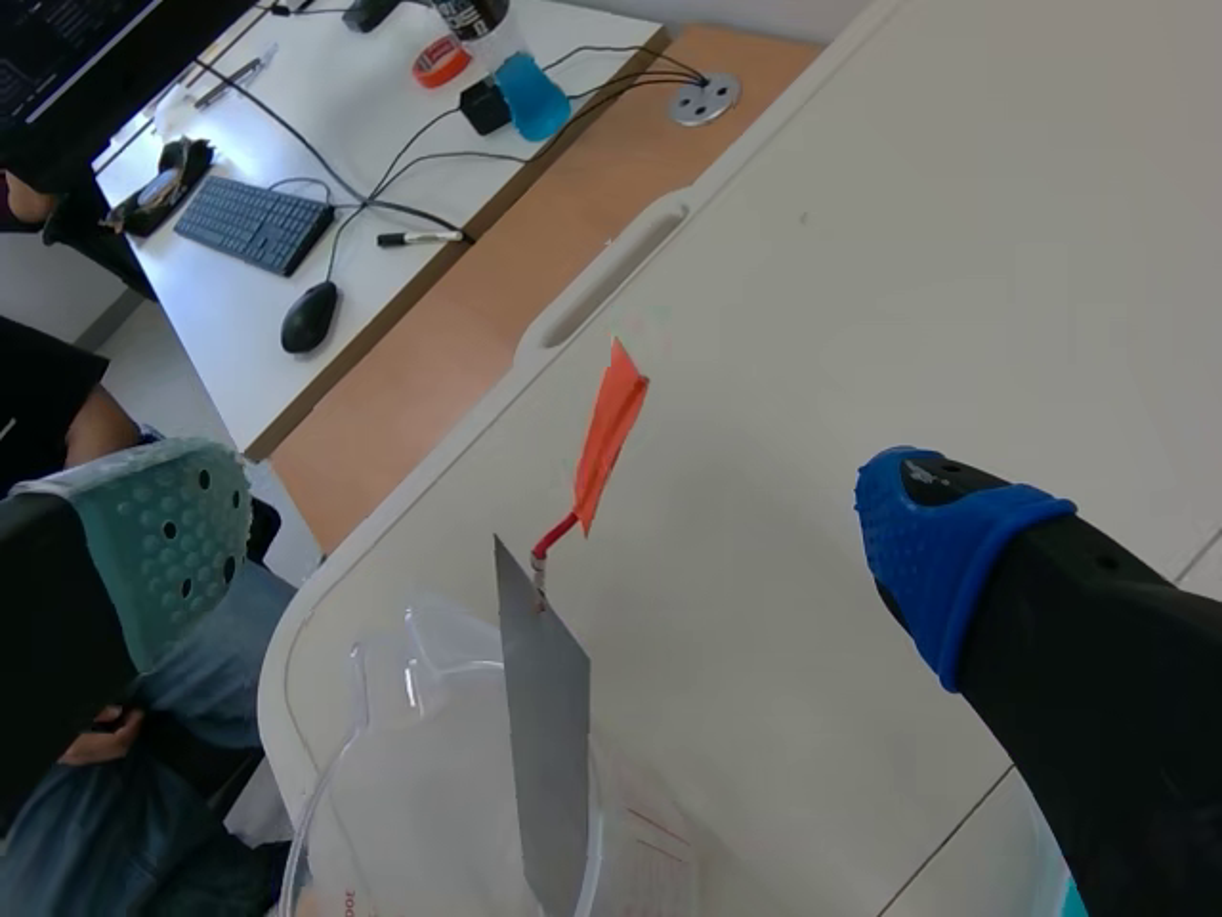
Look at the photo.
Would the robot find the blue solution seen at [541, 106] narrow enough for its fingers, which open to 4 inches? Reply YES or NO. YES.
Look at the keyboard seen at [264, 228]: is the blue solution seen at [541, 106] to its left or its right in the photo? Right.
